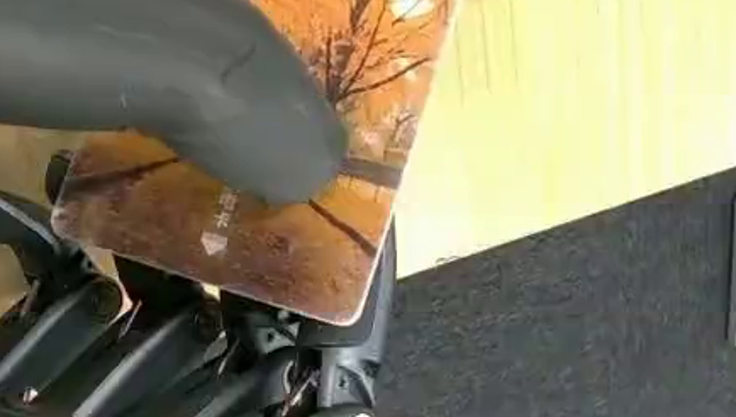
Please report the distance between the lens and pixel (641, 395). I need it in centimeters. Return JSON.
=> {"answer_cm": 141.5}
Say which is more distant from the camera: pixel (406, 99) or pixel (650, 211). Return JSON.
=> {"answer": "pixel (650, 211)"}
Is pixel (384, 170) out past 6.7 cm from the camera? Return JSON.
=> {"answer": true}
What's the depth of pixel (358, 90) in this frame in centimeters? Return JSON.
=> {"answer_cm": 12.6}
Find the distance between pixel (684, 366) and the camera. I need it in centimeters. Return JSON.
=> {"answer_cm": 145.0}
